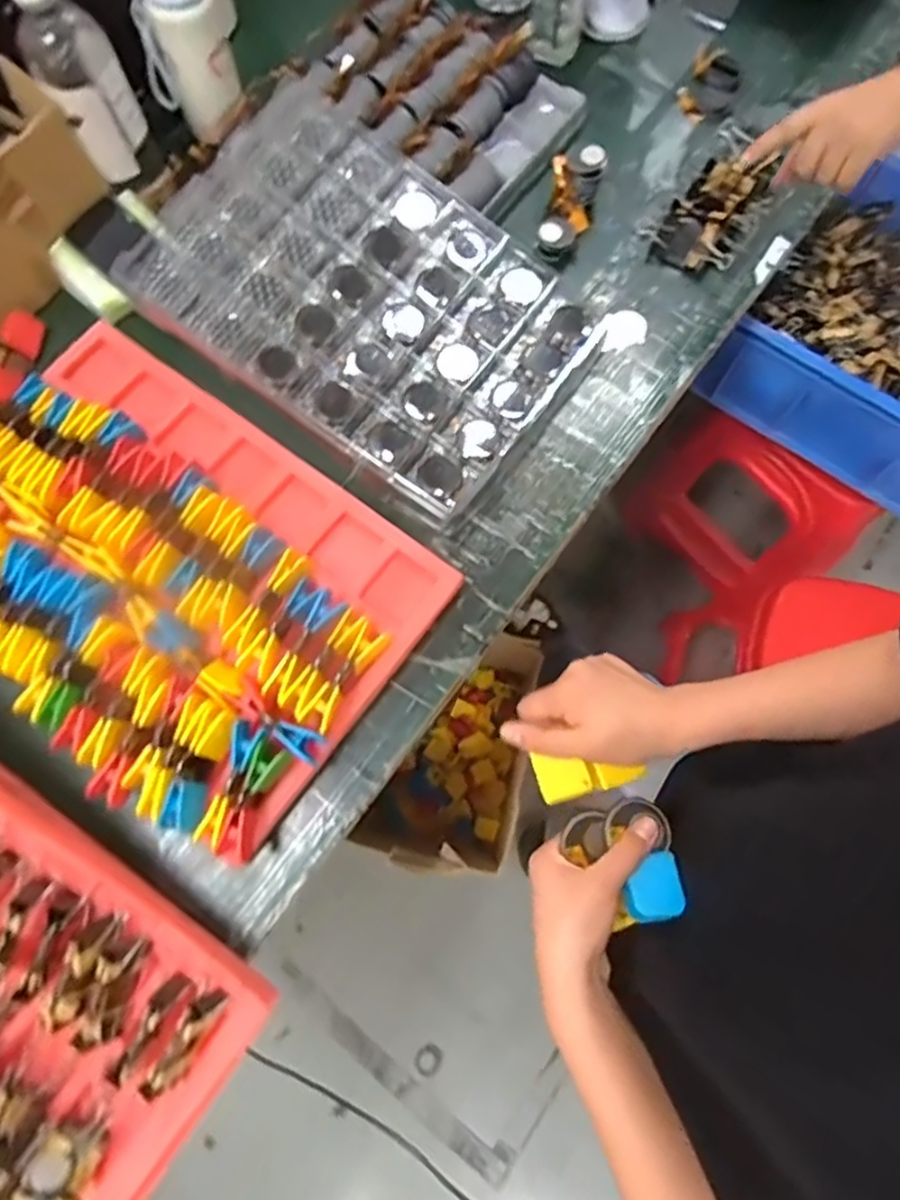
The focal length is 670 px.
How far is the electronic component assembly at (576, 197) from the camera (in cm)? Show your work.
Edges: (585, 146), (553, 265)
True size ≈ 14.1 cm
Apparent size = √((585 − 553)² + (265 − 146)²) = 123 px
Depth = focal length × true size / apparent size = 670 × 14.1 / 123 = 76.8 cm
